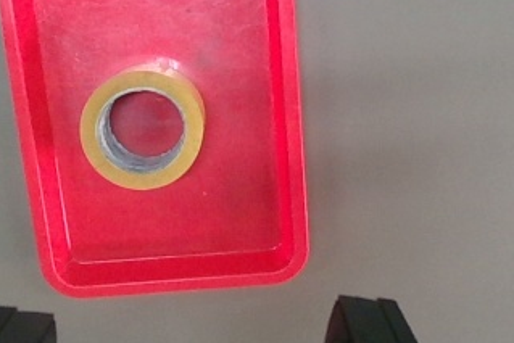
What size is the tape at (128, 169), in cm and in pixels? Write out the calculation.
Real size ≈ 11.7 cm
Opposite edges: (99, 173), (189, 83)
Size in the image = √((189 − 99)² + (173 − 83)²) = 127 px
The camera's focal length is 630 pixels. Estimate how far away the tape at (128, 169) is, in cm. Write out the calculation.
Distance from the camera = focal length × real size ÷ size in the image = 630 × 11.7 ÷ 127 = 58.0 cm
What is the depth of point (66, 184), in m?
0.624
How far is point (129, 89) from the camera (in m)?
0.565
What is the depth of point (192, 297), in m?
0.654
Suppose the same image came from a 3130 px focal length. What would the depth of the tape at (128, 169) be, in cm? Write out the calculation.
Distance from the camera = focal length × real size ÷ size in the image = 3130 × 11.7 ÷ 127 = 288.4 cm
